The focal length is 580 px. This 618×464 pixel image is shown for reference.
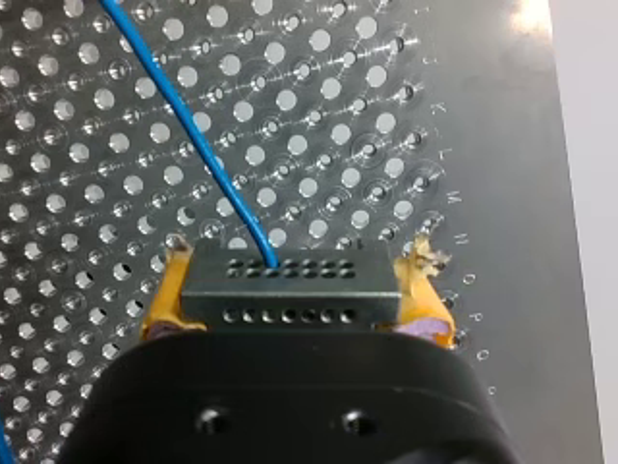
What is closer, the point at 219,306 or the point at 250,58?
the point at 219,306

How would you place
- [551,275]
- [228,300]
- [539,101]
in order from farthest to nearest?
[551,275] > [539,101] > [228,300]

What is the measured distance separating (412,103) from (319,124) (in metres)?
0.04

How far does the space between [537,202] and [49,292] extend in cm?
24.0

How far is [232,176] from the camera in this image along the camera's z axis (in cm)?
26.8

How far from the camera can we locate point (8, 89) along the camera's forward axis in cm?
26.3

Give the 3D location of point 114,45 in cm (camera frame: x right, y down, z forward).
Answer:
(-8.6, -8.2, 25.5)

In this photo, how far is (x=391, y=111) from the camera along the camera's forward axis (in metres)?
0.26

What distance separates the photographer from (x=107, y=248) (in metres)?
0.28

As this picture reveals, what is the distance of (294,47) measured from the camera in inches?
9.85

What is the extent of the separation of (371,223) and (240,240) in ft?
0.21

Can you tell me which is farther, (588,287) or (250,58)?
(588,287)

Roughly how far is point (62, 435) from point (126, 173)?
155 millimetres

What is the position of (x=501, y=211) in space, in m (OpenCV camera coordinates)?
(0.086, -0.009, 0.264)

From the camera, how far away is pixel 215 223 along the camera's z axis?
0.900 feet

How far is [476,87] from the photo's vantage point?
25.0 cm

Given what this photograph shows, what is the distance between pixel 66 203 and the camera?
0.906ft
